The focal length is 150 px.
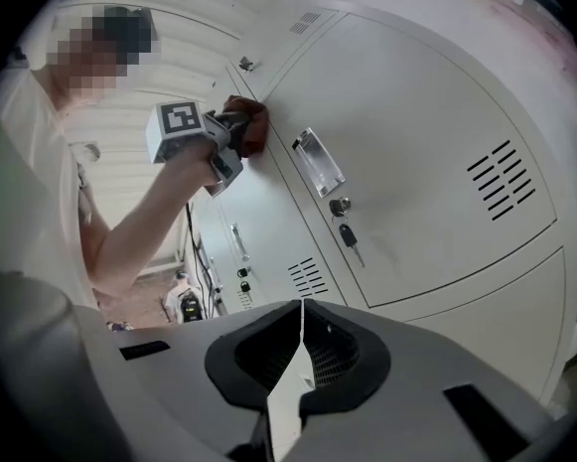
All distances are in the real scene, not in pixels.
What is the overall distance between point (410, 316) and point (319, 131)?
272mm

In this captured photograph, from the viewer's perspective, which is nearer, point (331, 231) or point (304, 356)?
point (331, 231)

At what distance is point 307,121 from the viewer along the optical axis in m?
0.197

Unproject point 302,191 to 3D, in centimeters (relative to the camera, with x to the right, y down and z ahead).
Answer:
(2.1, -6.1, 22.4)

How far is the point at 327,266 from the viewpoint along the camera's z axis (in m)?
0.213

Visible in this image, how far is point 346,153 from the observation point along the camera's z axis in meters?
0.167

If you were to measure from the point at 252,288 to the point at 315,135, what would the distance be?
0.375m

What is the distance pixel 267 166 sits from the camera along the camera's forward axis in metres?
0.272

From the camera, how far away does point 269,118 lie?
25.2 cm

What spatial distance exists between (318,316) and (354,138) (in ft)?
0.629

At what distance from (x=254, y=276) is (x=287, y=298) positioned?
11.5 centimetres

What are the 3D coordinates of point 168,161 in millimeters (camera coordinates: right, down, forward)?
(-184, -105, 184)

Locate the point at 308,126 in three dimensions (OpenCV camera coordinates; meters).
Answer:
(0.028, -0.158, 0.198)

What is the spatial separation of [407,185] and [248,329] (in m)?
0.184

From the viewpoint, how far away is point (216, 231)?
508 millimetres

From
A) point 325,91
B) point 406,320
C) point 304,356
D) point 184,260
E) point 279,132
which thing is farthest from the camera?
point 184,260

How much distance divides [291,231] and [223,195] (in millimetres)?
285

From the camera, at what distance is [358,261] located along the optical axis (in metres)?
0.179

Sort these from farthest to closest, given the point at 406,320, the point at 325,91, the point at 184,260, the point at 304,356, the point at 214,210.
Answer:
the point at 184,260 > the point at 214,210 > the point at 304,356 > the point at 325,91 > the point at 406,320

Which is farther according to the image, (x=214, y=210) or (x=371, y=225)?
(x=214, y=210)

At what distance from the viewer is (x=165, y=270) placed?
3.501 metres

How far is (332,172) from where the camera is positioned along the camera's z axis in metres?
0.185

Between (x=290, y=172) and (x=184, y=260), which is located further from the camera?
(x=184, y=260)
